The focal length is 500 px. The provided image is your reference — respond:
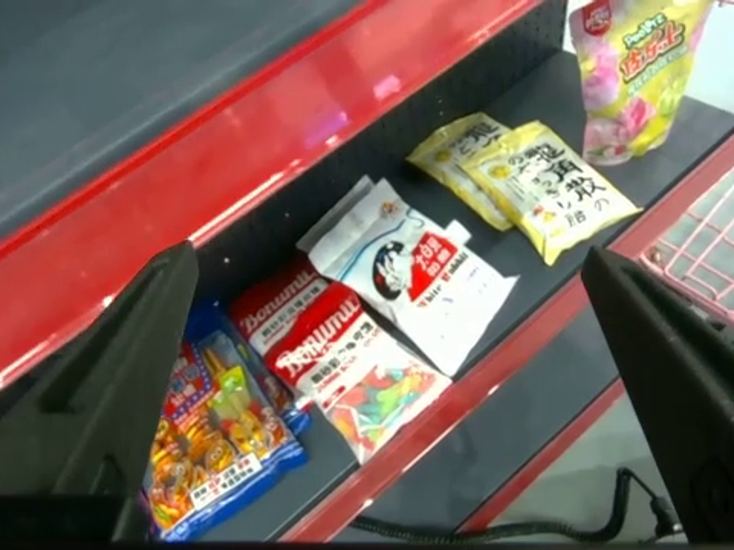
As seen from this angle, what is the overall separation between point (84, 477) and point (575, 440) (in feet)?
3.099

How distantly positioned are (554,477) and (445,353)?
0.519 meters

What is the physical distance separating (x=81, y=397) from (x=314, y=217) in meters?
0.597

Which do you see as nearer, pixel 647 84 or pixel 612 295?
pixel 612 295

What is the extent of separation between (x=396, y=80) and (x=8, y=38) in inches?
8.67

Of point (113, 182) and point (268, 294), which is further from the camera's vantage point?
point (268, 294)

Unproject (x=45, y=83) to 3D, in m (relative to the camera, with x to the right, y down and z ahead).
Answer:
(-0.145, -0.086, 0.224)

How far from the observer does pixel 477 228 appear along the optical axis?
2.059ft

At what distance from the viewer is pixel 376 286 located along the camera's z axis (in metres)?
0.561

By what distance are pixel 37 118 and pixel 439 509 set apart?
2.678 ft

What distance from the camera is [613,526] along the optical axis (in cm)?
81.2

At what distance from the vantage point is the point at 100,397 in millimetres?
79

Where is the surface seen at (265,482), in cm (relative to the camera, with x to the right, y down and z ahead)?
(-10.0, 20.6, 49.2)

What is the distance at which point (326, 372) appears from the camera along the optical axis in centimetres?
52.8

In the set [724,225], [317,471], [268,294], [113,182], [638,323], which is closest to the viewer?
[638,323]

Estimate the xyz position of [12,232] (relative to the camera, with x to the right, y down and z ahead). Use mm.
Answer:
(-119, -14, 167)

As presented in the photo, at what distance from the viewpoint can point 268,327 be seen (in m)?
0.592

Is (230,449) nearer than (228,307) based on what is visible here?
Yes

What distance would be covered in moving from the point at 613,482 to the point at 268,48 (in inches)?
37.34

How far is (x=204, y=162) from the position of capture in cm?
18.3

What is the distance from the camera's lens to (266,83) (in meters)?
0.185

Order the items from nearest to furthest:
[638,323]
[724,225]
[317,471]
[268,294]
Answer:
[638,323]
[317,471]
[268,294]
[724,225]

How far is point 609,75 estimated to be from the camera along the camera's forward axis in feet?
1.825
